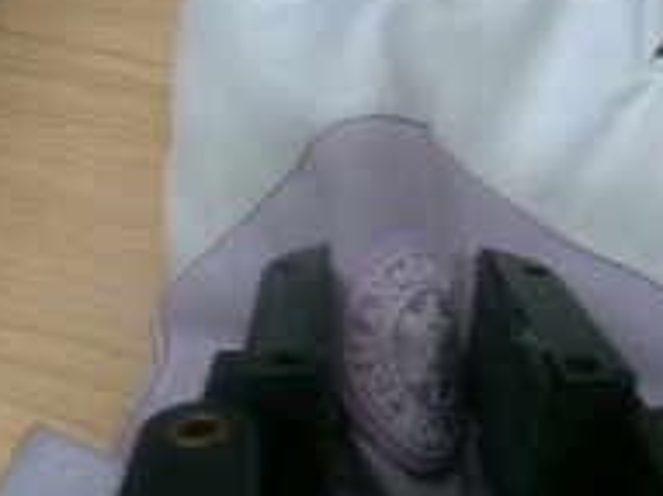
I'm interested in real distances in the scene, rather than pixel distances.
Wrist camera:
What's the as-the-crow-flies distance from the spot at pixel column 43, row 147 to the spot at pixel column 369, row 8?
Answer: 4.9 inches
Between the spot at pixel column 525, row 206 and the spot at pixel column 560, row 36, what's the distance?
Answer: 1.3 inches
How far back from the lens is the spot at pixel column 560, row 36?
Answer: 4.9 inches
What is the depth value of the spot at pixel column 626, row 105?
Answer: 4.7 inches
